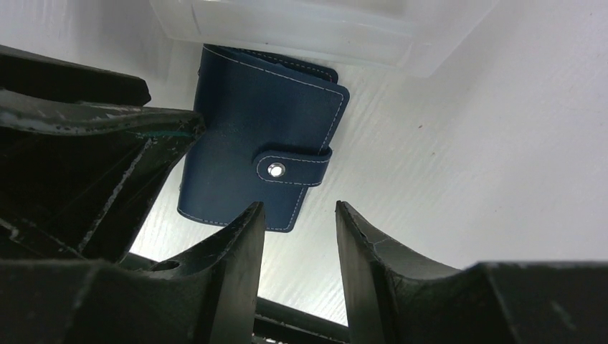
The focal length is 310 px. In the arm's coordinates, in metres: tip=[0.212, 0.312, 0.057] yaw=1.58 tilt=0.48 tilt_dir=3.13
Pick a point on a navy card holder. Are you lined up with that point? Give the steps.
Navy card holder: at (271, 102)
Spot straight below the gripper: (299, 183)
Gap right in the image: about -0.014 m
Gap up in the image: about 0.046 m
Image right, in the arm's axes = (cos(yaw), sin(yaw)) = (cos(1.58), sin(1.58)) = (-0.009, 1.000)
Image up, in the arm's axes = (-sin(yaw), cos(yaw)) = (-1.000, -0.009)
Move = gap right * image right + gap up * image up = -0.014 * (-0.009, 1.000) + 0.046 * (-1.000, -0.009) = (-0.046, -0.014) m
New position = tip + move = (0.212, 0.312) + (-0.046, -0.014) = (0.166, 0.298) m
Distance to move = sqrt((-0.046)^2 + (-0.014)^2) = 0.048 m
Lined up (within 0.02 m)? 0.048 >= 0.02, so no
